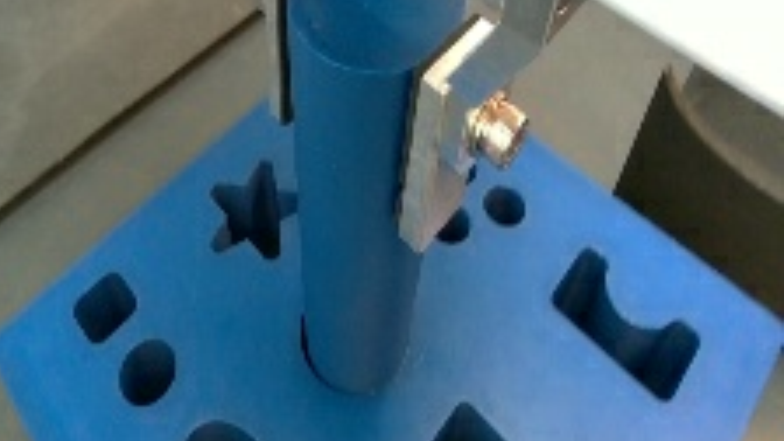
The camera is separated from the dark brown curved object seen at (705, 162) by 0.248 m.
